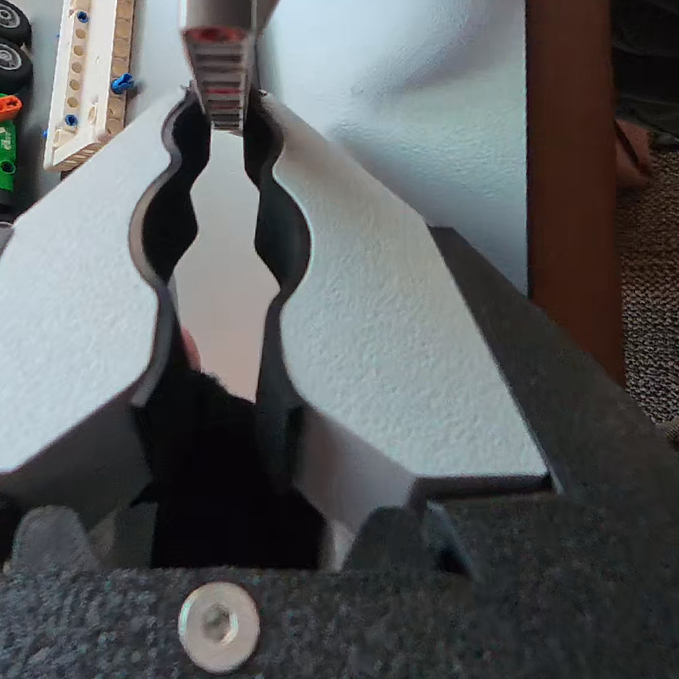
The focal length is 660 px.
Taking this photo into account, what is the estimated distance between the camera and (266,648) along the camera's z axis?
5.6 cm

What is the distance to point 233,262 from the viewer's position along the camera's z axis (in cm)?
16.4

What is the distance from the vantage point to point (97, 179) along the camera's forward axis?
0.318 feet

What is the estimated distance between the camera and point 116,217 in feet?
0.299
